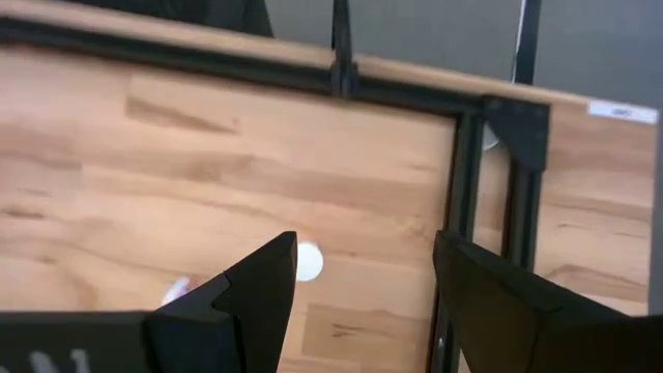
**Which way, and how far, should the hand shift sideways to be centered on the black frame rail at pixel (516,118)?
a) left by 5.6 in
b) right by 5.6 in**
b

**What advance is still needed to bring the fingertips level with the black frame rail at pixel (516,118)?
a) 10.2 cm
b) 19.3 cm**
b

